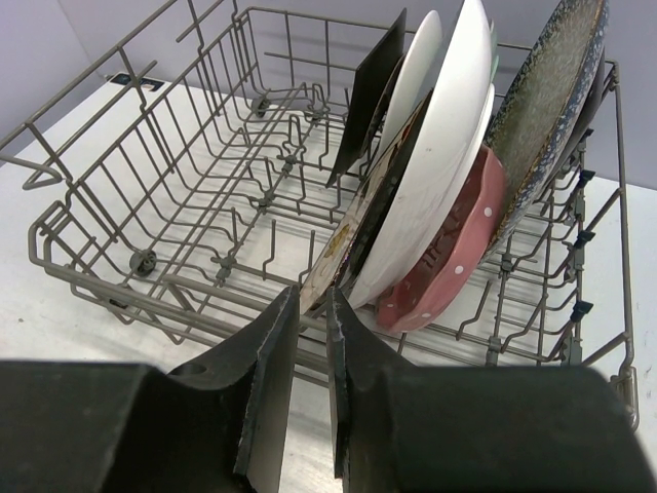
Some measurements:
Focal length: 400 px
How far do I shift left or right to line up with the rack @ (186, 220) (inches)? 7.4 in left
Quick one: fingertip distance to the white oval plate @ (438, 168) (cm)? About 10.0 cm
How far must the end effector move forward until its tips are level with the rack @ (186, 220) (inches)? About 11.6 in
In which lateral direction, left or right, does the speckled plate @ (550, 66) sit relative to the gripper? Right
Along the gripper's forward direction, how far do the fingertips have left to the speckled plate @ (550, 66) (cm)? About 29.6 cm
